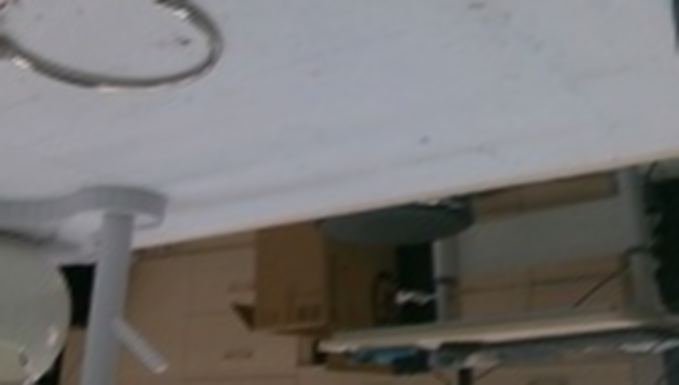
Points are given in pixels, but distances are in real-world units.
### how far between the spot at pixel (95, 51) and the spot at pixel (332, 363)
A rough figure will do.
Around 2261 mm

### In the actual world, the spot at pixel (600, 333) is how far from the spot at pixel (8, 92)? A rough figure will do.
Around 1459 mm

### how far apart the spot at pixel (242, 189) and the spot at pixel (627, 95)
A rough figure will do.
Around 253 mm

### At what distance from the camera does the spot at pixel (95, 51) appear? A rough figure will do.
Around 296 mm

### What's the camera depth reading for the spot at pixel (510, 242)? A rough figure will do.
Around 2164 mm

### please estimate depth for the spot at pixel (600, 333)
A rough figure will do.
Around 1562 mm

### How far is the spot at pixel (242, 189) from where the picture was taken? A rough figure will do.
Around 485 mm

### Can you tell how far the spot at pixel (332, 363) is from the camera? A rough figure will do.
Around 2472 mm

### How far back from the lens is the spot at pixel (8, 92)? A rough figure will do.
Around 336 mm

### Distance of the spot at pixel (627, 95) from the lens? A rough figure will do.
Around 336 mm

